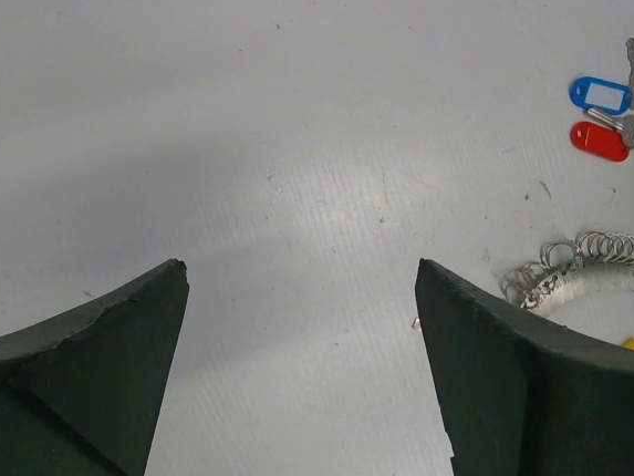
The span of the blue-tagged key at pixel (610, 96) from edge to edge is 2.0 centimeters.
The span of the red tag at pixel (591, 137) from edge to edge is 2.1 centimeters.
